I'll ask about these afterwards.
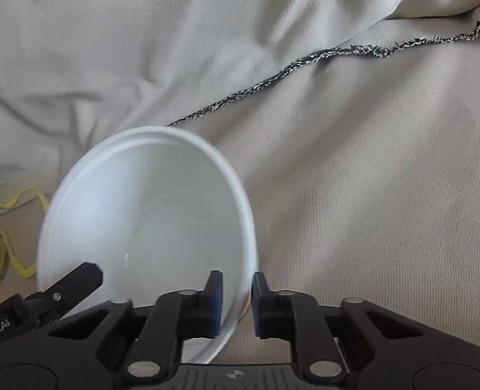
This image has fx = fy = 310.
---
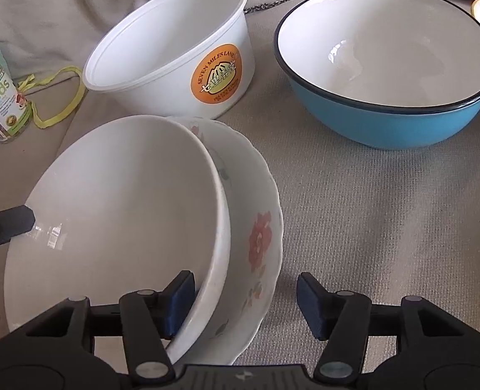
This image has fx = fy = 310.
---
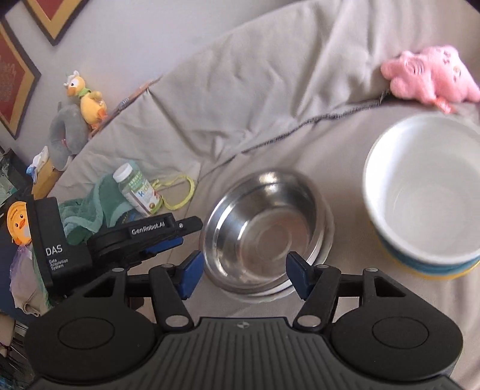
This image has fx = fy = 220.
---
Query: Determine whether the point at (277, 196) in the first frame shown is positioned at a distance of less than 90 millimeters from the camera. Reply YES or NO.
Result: NO
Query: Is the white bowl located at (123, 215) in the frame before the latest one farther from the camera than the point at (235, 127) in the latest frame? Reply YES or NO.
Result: NO
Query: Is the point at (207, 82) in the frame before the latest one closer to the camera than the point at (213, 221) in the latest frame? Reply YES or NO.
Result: YES
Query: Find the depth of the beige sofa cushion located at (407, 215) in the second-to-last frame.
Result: 170 millimeters
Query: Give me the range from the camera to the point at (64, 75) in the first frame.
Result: 271 millimeters
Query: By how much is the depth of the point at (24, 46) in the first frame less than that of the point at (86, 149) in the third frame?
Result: 491 millimeters
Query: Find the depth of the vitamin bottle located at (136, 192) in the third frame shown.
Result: 553 millimeters
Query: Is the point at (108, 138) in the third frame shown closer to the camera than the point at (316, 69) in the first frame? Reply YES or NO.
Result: NO
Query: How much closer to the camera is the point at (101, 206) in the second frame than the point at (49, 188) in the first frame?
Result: 198 millimeters
